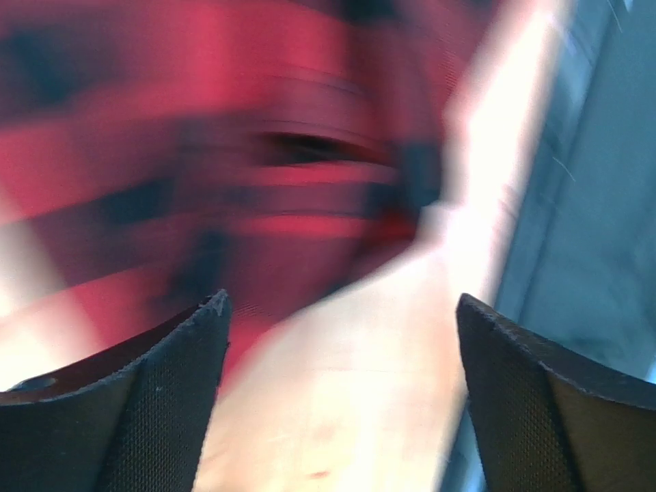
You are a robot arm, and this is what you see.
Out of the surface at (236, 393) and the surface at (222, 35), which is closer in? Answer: The surface at (222, 35)
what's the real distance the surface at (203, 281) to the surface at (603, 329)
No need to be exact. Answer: 251 mm
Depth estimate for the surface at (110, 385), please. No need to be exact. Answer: 76 mm
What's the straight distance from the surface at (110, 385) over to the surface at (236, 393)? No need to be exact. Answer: 199 mm
